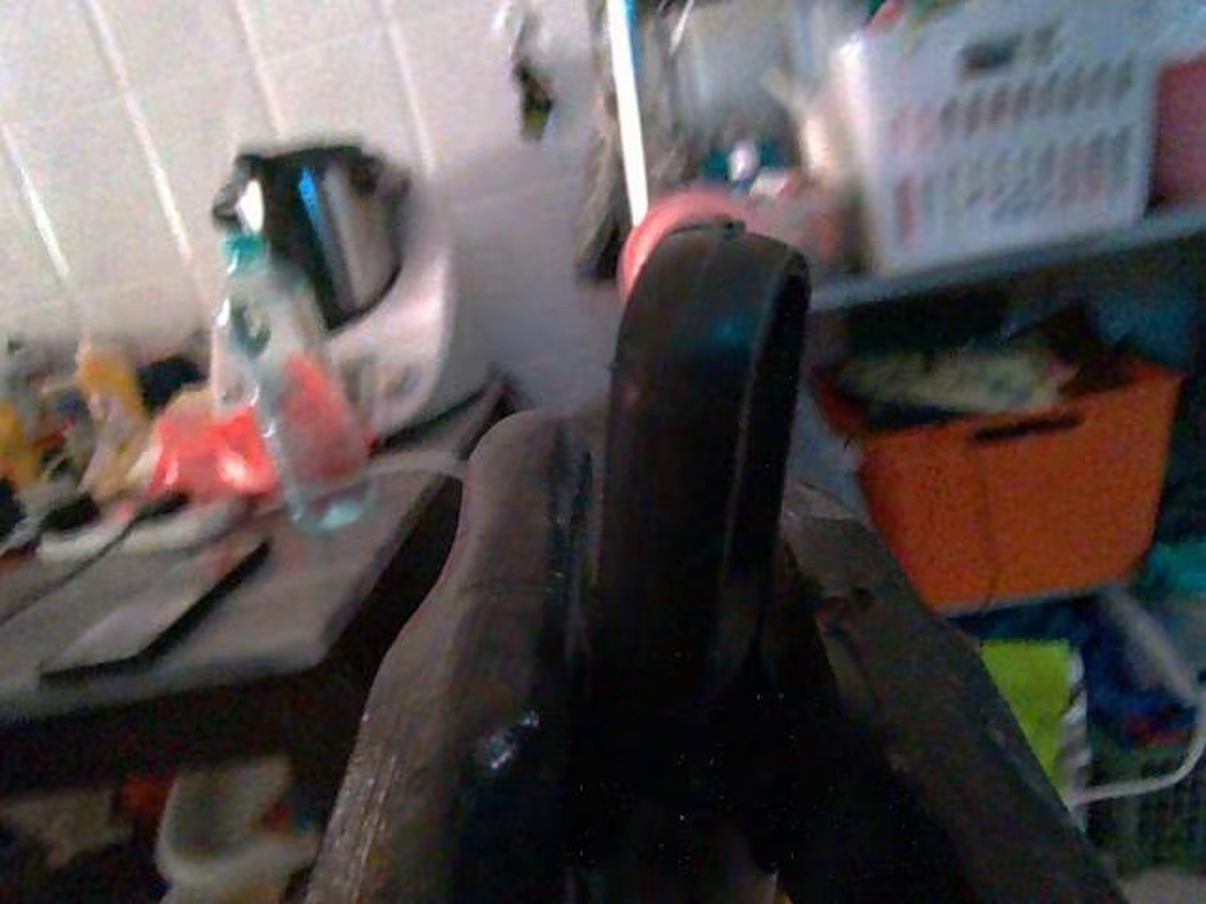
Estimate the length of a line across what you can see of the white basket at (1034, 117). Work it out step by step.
True size ≈ 22.5 cm
Opposite edges: (857, 152), (1154, 94)
Apparent size = √((1154 - 857)² + (152 - 94)²) = 303 px
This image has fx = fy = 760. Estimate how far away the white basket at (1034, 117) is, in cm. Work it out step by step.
Distance from the camera = focal length · true size / apparent size = 760 · 22.5 / 303 = 56.4 cm
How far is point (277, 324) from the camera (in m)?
0.546
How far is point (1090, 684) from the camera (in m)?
0.798
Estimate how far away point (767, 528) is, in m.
0.063
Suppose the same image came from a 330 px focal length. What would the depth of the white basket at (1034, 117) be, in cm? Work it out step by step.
Distance from the camera = focal length · true size / apparent size = 330 · 22.5 / 303 = 24.5 cm
